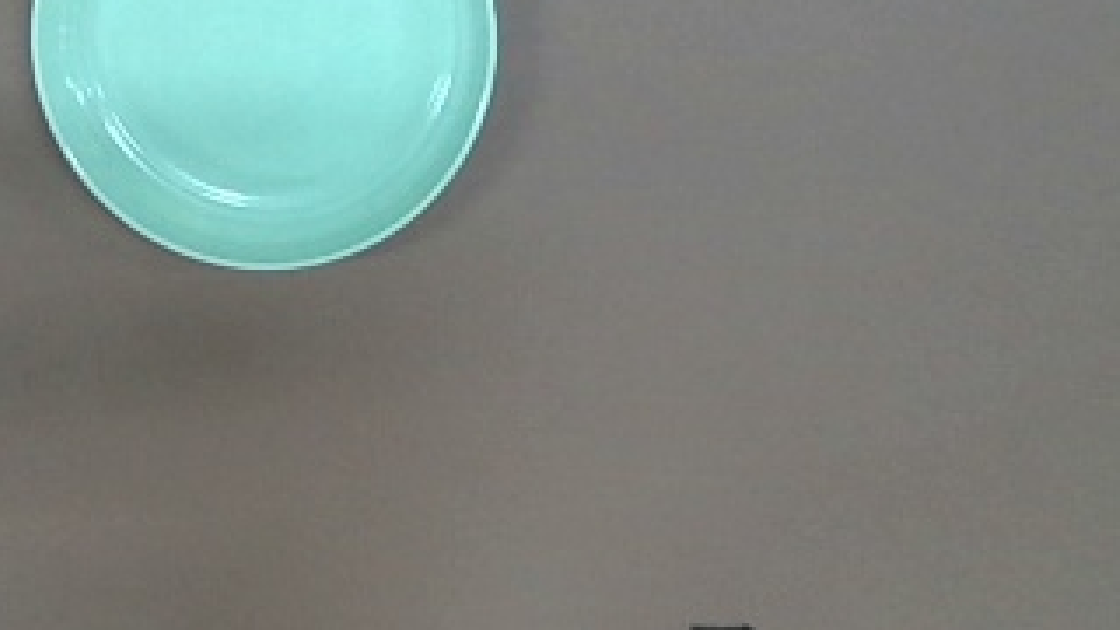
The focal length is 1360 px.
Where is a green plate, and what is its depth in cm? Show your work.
Position in the image: (267, 1)
Edge pixels: (33, 36), (495, 36)
Size in the image = 495 - 33 = 462 px
True size: about 19.6 cm
Depth = focal length * true size / size in the image = 1360 * 19.6 / 462 = 57.7 cm
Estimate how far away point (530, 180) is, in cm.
61.0
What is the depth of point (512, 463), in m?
0.636
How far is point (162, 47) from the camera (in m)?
0.598
